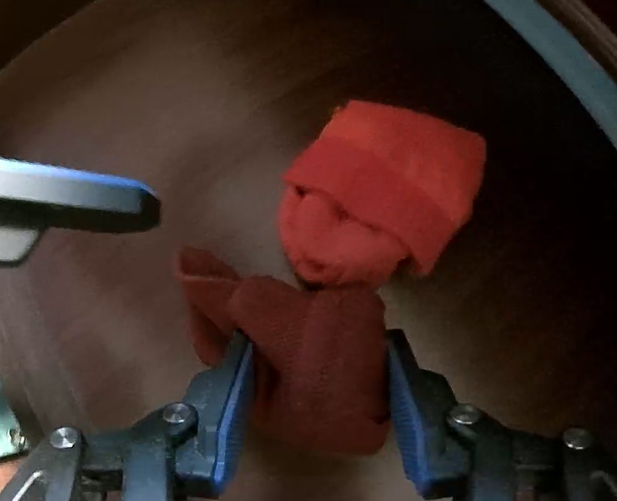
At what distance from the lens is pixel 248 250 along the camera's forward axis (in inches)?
6.75

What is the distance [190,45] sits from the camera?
19.9 centimetres

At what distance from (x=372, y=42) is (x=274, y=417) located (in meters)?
0.194

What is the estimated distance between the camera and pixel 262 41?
0.649ft

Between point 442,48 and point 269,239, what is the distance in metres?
0.148

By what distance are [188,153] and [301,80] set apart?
0.227 ft

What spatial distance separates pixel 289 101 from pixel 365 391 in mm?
144

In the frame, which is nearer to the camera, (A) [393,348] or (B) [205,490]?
(B) [205,490]

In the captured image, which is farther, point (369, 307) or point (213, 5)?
point (213, 5)

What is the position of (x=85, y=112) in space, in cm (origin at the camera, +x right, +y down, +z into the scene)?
(-13.1, -8.0, 19.1)

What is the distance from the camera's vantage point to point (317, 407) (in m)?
0.103

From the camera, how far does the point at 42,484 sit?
54 millimetres

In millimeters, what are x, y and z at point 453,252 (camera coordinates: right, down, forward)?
(66, 1, 168)

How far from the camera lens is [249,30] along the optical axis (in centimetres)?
20.0

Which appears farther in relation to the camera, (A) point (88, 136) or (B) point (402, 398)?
(A) point (88, 136)

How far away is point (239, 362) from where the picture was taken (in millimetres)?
100

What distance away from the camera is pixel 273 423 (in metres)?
0.110

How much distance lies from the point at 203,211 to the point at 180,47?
108 mm

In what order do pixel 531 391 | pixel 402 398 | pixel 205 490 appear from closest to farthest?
1. pixel 205 490
2. pixel 402 398
3. pixel 531 391

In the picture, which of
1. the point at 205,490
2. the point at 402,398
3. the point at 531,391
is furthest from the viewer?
the point at 531,391

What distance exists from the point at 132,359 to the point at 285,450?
0.078m

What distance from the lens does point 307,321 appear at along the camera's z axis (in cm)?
11.1

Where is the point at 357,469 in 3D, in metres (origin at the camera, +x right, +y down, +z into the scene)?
(0.020, 0.094, 0.148)
